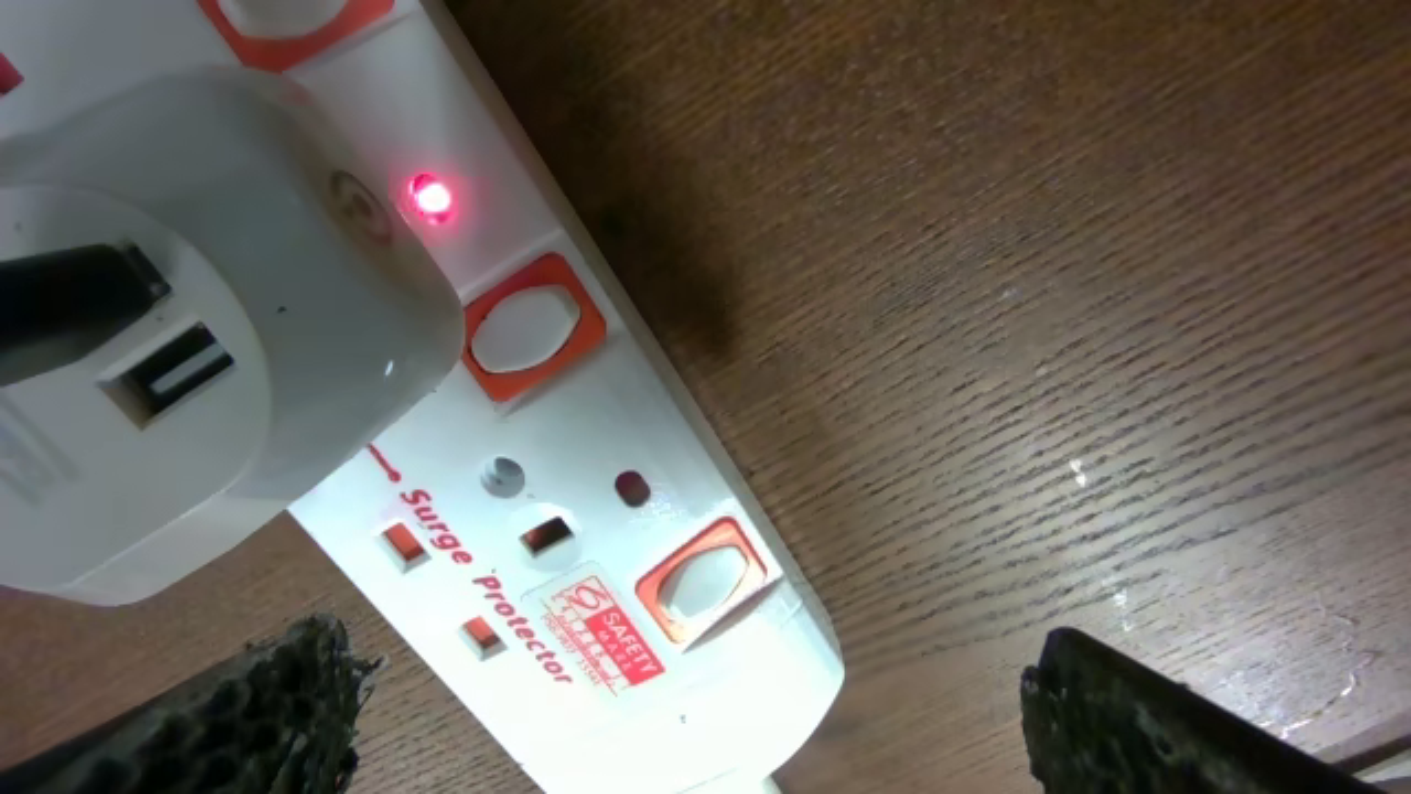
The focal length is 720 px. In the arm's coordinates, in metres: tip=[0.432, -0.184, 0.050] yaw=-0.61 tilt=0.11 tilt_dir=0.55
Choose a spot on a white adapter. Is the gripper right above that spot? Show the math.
White adapter: at (179, 378)
Spot straight below the gripper: (691, 536)
Error right in the picture ≈ -0.056 m
Error up in the picture ≈ 0.040 m
Picture right, in the arm's axes = (cos(yaw), sin(yaw)) = (cos(-0.61), sin(-0.61)) = (0.820, -0.573)
Picture up, in the arm's axes = (-sin(yaw), cos(yaw)) = (0.573, 0.820)
Move = error right × picture right + error up × picture up = -0.056 × (0.820, -0.573) + 0.040 × (0.573, 0.820) = (-0.023, 0.065) m
New position = tip + move = (0.432, -0.184) + (-0.023, 0.065) = (0.409, -0.119) m
Distance to move = √((-0.023)² + 0.065²) = 0.069 m
Lined up (within 0.02 m)? 0.069 ≥ 0.02, so no
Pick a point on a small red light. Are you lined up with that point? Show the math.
Small red light: at (431, 199)
Spot straight below the gripper: (691, 536)
Error right in the picture ≈ -0.038 m
Error up in the picture ≈ 0.056 m
Picture right, in the arm's axes = (cos(yaw), sin(yaw)) = (cos(-0.61), sin(-0.61)) = (0.820, -0.573)
Picture up, in the arm's axes = (-sin(yaw), cos(yaw)) = (0.573, 0.820)
Move = error right × picture right + error up × picture up = -0.038 × (0.820, -0.573) + 0.056 × (0.573, 0.820) = (0.001, 0.068) m
New position = tip + move = (0.432, -0.184) + (0.001, 0.068) = (0.433, -0.116) m
Distance to move = √(0.001² + 0.068²) = 0.068 m
Lined up (within 0.02 m)? 0.068 ≥ 0.02, so no
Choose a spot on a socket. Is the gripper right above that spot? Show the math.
Socket: at (572, 530)
Spot straight below the gripper: (691, 536)
Error right in the picture ≈ -0.020 m
Error up in the picture ≈ 0.002 m
Picture right, in the arm's axes = (cos(yaw), sin(yaw)) = (cos(-0.61), sin(-0.61)) = (0.820, -0.573)
Picture up, in the arm's axes = (-sin(yaw), cos(yaw)) = (0.573, 0.820)
Move = error right × picture right + error up × picture up = -0.020 × (0.820, -0.573) + 0.002 × (0.573, 0.820) = (-0.015, 0.013) m
New position = tip + move = (0.432, -0.184) + (-0.015, 0.013) = (0.417, -0.171) m
Distance to move = √((-0.015)² + 0.013²) = 0.01985 m
Lined up (within 0.02 m)? 0.01985 < 0.02, so yes
